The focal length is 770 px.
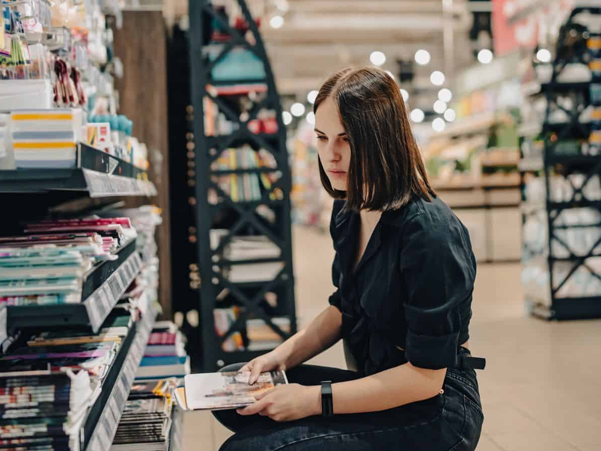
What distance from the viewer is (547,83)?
6.13 metres

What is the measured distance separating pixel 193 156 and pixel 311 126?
1746cm

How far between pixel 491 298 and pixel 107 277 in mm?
5989

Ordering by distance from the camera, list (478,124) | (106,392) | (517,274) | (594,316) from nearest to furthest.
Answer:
(106,392), (594,316), (517,274), (478,124)

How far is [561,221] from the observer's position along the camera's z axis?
245 inches

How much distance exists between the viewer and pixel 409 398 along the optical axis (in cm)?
182

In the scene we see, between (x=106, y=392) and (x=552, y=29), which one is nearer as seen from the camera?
(x=106, y=392)

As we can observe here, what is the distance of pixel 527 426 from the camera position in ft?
11.6

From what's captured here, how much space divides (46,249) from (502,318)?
533 centimetres

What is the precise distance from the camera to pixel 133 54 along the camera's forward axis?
5040 millimetres

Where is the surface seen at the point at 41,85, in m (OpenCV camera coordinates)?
(-0.62, -0.34, 1.86)

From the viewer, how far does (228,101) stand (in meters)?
5.32

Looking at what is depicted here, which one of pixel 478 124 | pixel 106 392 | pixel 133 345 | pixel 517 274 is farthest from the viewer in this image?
pixel 478 124

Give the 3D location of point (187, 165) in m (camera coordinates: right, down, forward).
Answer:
(-0.79, -0.42, 5.41)

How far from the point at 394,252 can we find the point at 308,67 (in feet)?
68.5

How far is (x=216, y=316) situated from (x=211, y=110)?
132 cm

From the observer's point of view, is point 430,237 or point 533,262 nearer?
point 430,237

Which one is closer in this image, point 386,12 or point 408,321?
point 408,321

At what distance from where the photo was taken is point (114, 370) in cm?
238

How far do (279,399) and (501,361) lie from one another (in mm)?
3347

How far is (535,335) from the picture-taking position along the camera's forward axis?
5.64m

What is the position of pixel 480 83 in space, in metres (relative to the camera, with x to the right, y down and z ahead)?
(3.23, -2.55, 13.65)

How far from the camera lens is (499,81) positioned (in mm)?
12388
